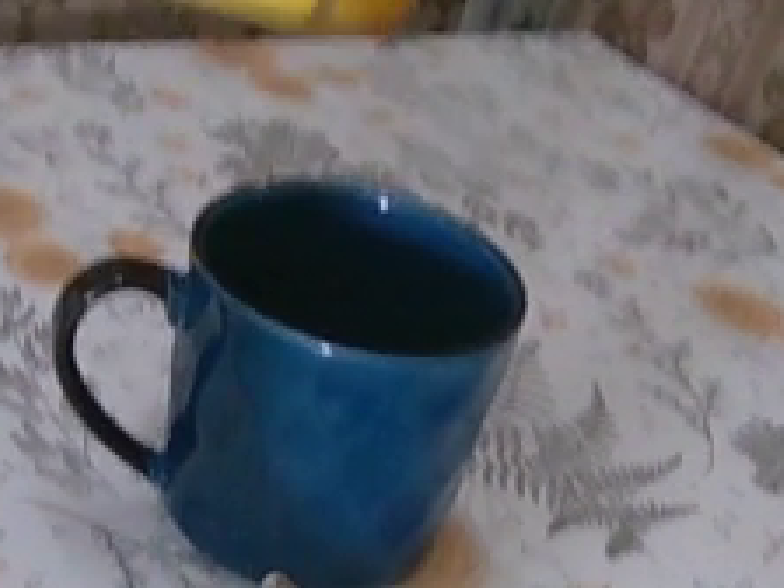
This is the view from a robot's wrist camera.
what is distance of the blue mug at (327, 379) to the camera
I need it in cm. 32.3
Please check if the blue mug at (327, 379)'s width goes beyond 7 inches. No
